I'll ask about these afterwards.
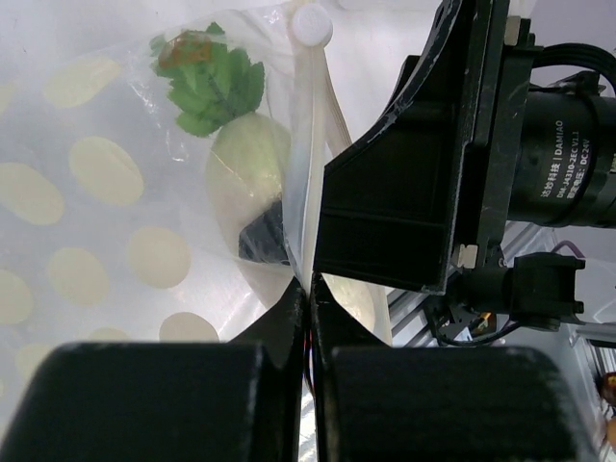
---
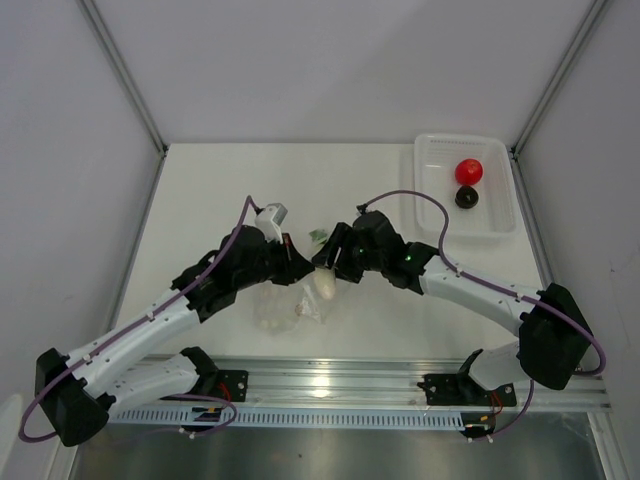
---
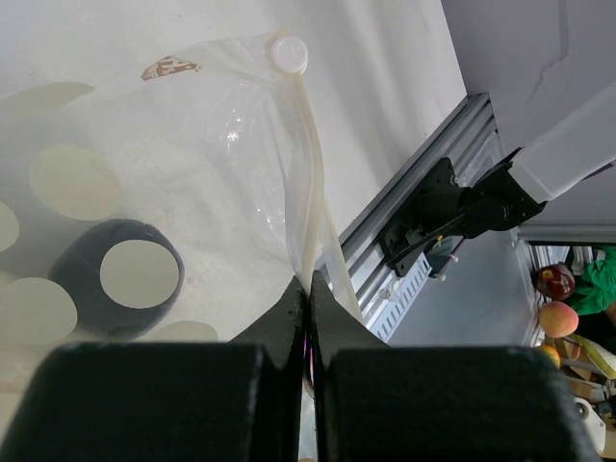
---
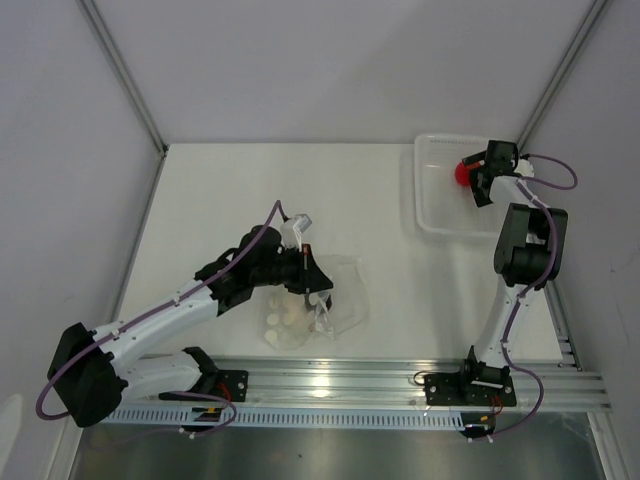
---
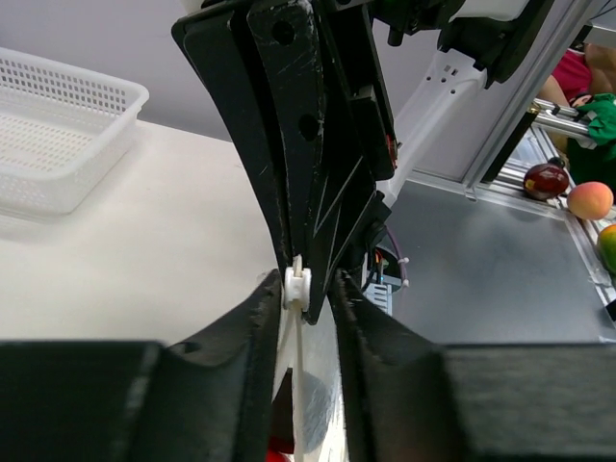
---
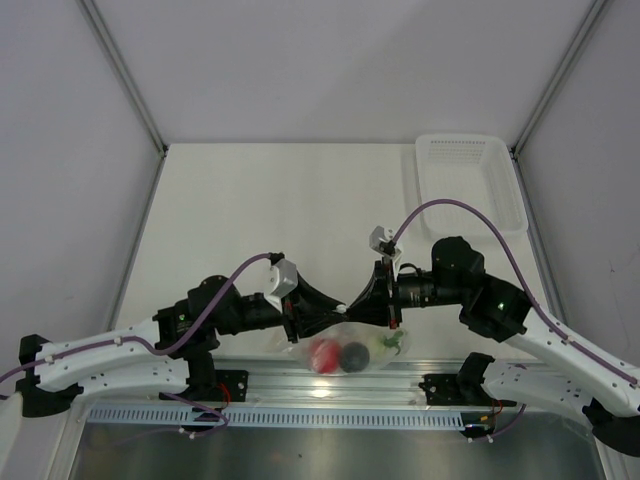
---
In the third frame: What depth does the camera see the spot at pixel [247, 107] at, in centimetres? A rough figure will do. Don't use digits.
thirty-two centimetres

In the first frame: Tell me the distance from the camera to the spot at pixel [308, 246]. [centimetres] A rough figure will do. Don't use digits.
fourteen centimetres

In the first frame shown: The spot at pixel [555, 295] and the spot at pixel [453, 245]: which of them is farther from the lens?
the spot at pixel [555, 295]

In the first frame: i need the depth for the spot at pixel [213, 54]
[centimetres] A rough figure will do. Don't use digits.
thirty-three centimetres

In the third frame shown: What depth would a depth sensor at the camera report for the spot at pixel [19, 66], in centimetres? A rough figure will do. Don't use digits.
twenty-two centimetres

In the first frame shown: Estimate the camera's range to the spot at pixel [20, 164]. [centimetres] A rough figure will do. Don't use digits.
twenty-five centimetres

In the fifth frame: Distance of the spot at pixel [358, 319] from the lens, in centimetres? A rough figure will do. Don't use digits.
ten centimetres

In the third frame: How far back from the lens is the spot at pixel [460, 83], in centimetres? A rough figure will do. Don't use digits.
sixty centimetres

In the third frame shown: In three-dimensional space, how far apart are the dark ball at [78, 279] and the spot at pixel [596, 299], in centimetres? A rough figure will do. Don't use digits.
one hundred forty-four centimetres

